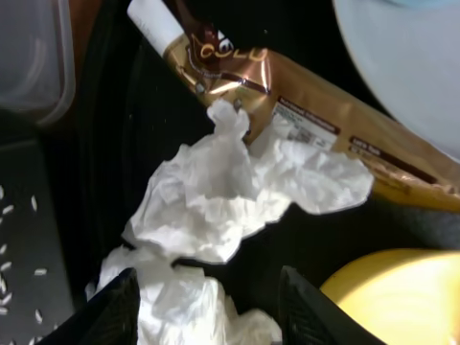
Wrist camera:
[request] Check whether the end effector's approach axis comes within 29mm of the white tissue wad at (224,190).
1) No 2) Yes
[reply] 2)
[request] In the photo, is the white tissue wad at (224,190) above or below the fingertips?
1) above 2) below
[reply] 1)
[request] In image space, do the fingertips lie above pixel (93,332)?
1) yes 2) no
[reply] 1)
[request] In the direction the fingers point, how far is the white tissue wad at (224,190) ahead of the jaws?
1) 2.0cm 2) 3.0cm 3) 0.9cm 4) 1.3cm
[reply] 2)
